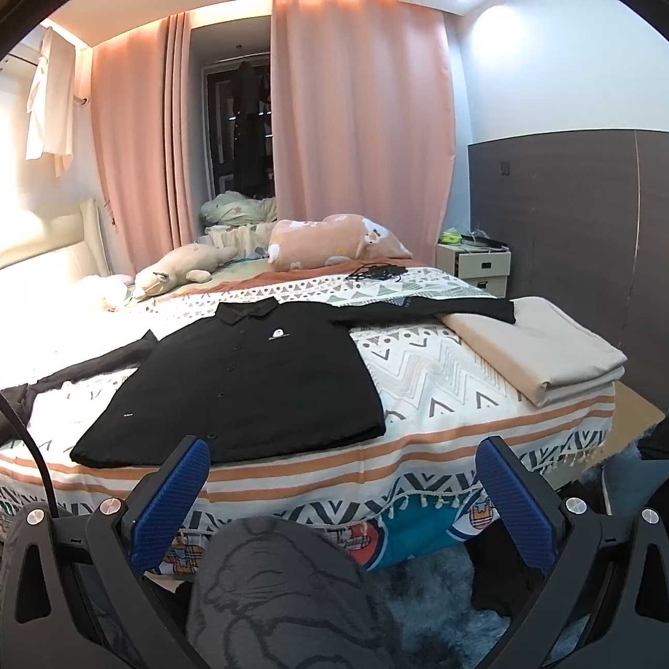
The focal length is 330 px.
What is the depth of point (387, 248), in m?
1.472
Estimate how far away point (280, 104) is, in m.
1.510
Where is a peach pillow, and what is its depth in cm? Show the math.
Position in the image: (299, 245)
Endpoints: (268, 247), (394, 235)
Apparent span = sqrt((394 - 268)^2 + (247 - 235)^2) = 127 px
Physical span ≈ 59.8 cm
Depth = focal length * physical span / apparent span = 330 * 59.8 / 127 = 155.4 cm
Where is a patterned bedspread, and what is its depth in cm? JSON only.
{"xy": [442, 395], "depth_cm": 51.0}
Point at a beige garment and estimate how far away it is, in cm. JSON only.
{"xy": [548, 356], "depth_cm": 52.5}
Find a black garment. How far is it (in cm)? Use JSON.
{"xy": [262, 380], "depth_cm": 53.5}
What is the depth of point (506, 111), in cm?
145.7
